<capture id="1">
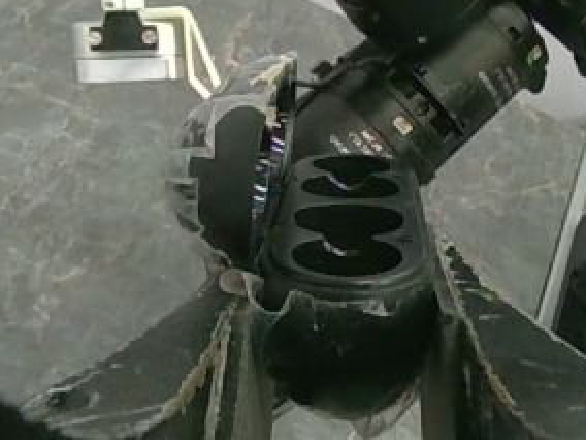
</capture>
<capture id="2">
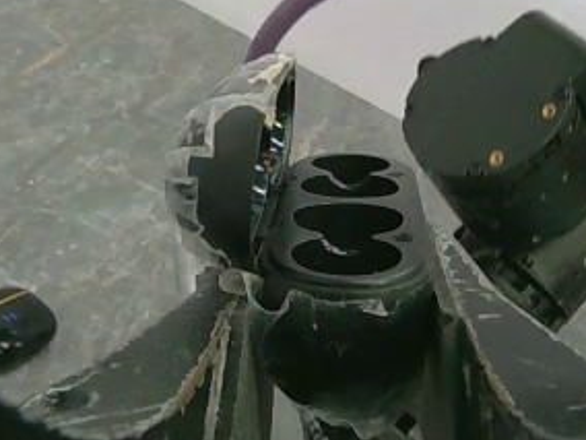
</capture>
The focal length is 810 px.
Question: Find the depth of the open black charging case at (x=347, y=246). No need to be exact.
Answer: 0.14 metres.

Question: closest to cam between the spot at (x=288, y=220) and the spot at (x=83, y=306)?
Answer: The spot at (x=288, y=220).

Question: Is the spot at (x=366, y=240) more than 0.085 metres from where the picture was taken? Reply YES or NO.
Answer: YES.

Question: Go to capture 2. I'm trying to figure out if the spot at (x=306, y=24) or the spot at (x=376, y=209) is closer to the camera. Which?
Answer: The spot at (x=376, y=209).

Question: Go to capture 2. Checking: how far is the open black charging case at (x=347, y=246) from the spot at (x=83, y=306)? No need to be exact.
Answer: 0.40 metres.

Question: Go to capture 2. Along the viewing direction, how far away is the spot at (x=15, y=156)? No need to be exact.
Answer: 0.61 metres.

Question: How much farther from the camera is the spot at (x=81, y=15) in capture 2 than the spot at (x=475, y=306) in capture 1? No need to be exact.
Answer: 0.74 metres.

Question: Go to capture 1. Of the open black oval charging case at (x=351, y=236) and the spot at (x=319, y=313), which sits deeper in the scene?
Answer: The open black oval charging case at (x=351, y=236).

